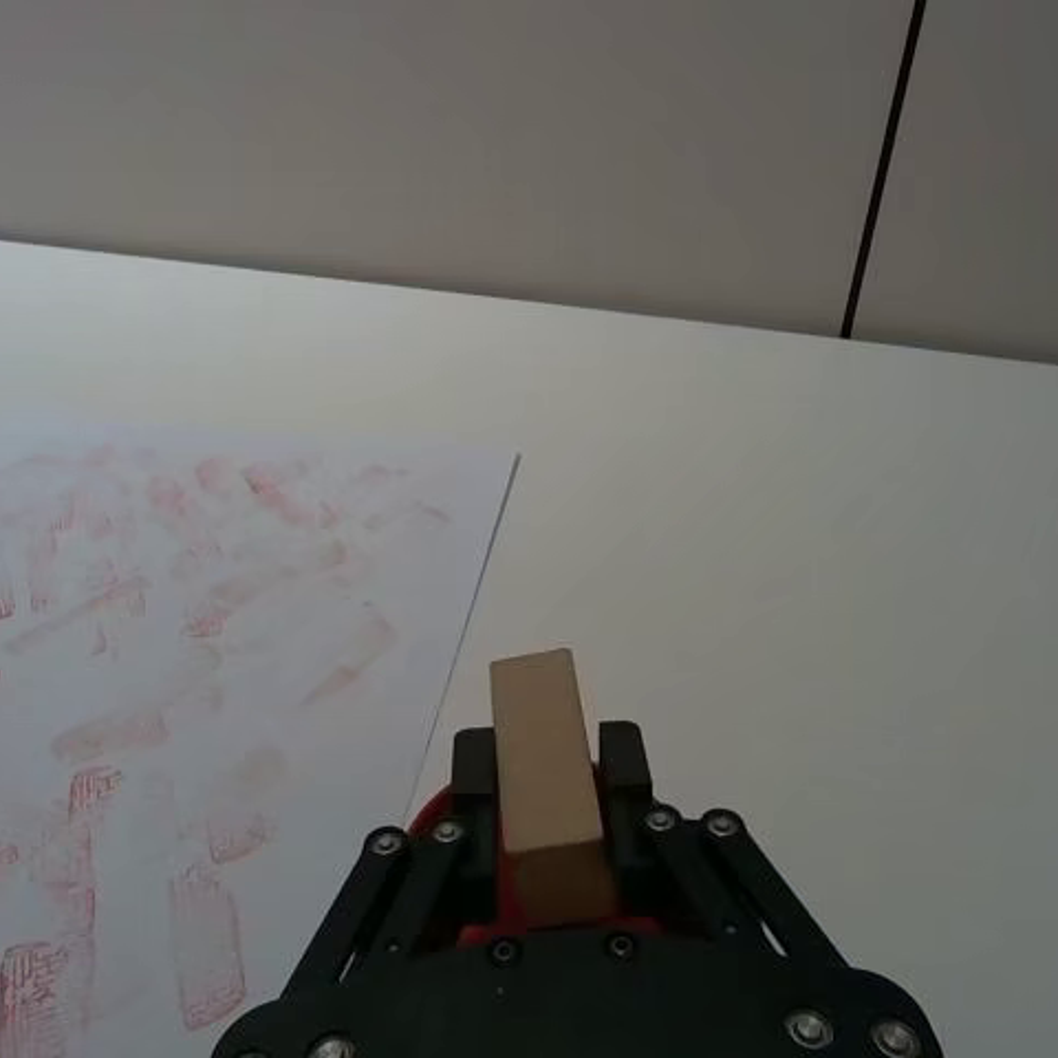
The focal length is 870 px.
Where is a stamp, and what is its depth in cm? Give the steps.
Location: (547, 739)
Edge pixels: (498, 798), (596, 781)
Span in the image = √((596 - 498)² + (798 - 781)²) = 99 px
Actual span ≈ 1.8 cm
Depth = focal length · actual span / span in the image = 870 · 1.8 / 99 = 15.8 cm
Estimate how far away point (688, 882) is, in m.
0.13
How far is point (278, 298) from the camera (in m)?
0.44
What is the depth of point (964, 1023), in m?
0.17
